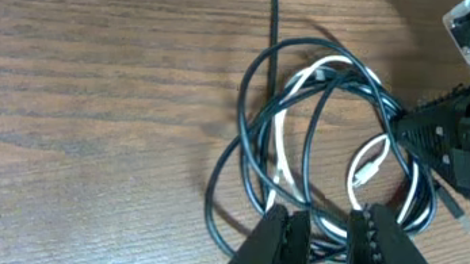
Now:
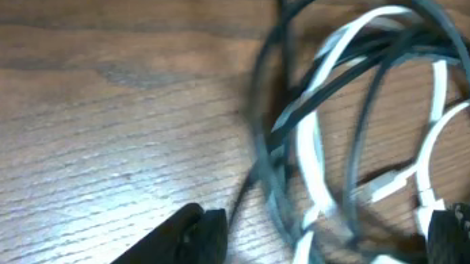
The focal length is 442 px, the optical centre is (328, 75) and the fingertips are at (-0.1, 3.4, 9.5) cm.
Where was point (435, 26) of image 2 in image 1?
[359, 71]
